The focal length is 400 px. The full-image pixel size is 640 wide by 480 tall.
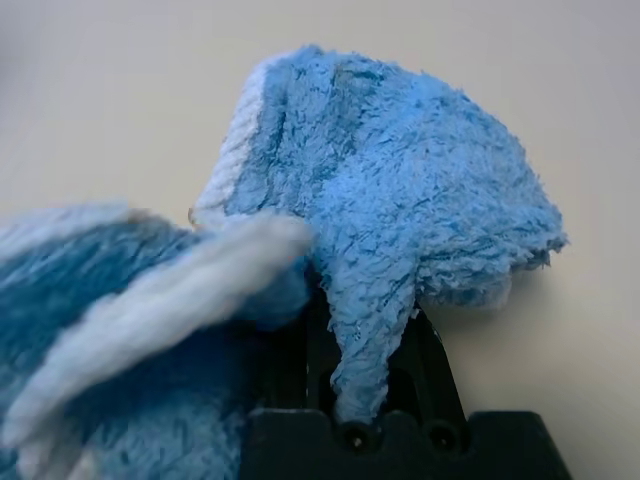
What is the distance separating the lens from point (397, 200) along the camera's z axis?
8.8cm

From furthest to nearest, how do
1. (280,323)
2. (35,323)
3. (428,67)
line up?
(428,67) → (280,323) → (35,323)

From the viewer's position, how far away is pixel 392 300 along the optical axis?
82mm

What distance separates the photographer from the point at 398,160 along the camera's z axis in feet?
0.30

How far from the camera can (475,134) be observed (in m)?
0.10

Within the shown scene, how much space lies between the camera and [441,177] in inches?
3.49

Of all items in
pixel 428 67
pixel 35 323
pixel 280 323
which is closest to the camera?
pixel 35 323

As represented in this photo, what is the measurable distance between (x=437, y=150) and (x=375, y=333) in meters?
0.04

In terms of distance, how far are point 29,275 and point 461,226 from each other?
8.1 centimetres

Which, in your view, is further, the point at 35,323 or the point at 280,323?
the point at 280,323

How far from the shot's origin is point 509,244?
8.6 centimetres

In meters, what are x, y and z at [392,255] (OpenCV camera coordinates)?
(0.017, 0.003, 0.084)

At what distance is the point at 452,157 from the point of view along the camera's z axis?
9.1cm

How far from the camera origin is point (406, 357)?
83mm

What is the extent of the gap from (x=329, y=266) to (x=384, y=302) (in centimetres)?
1.5

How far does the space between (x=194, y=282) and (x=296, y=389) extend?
0.03 metres

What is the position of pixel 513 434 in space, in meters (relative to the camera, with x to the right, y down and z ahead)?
(0.032, 0.031, 0.063)

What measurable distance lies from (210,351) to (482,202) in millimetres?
66

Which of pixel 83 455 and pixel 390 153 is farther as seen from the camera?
pixel 390 153

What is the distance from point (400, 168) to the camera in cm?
9.1

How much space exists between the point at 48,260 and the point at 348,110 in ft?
0.24

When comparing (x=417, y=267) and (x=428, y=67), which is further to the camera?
(x=428, y=67)

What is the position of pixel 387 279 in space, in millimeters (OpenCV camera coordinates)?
(15, 8, 83)
